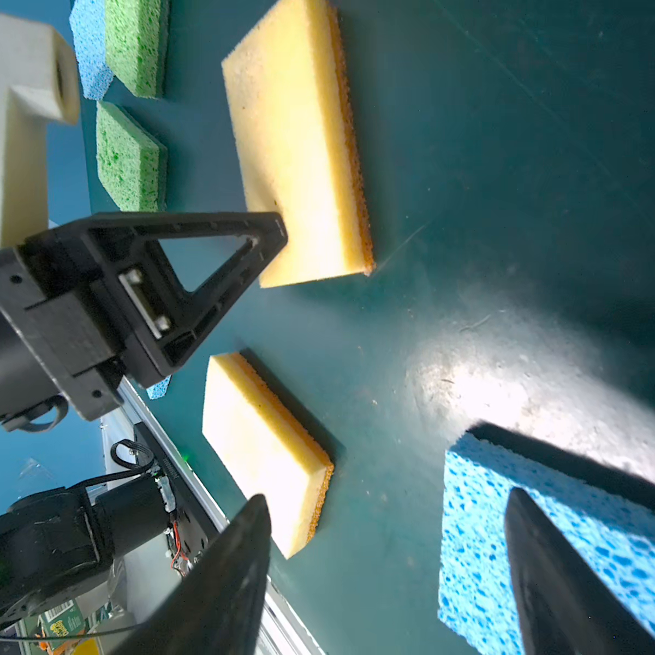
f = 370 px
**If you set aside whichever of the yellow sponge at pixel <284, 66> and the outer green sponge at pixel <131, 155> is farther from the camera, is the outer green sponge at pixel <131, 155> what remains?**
no

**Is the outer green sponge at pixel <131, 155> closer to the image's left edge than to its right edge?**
yes

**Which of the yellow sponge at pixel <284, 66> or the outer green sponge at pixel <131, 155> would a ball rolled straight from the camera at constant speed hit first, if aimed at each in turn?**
the yellow sponge

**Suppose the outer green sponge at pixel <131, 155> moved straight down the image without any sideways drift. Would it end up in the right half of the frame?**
no

